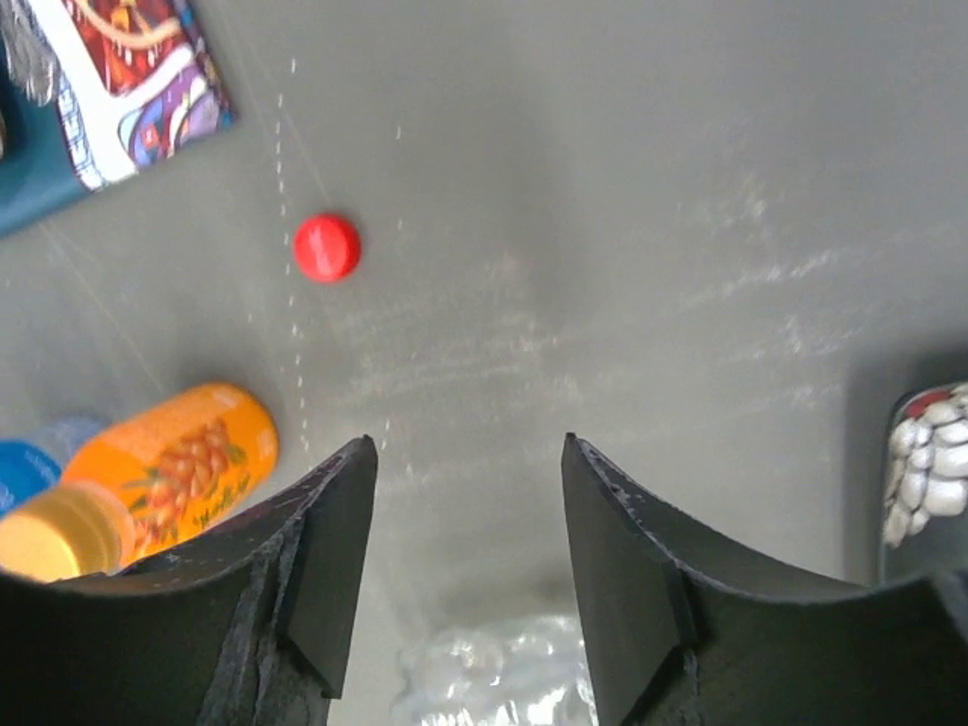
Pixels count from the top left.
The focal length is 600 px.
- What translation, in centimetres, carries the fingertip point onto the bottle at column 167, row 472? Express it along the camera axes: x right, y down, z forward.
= [-13.0, 2.4, 9.9]
